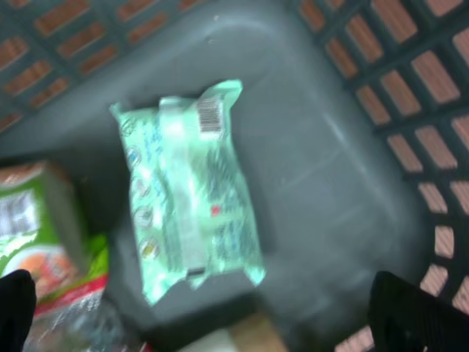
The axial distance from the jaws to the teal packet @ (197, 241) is 79 mm.
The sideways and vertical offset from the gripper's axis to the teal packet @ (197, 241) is 1 mm to the right and 42 mm down.
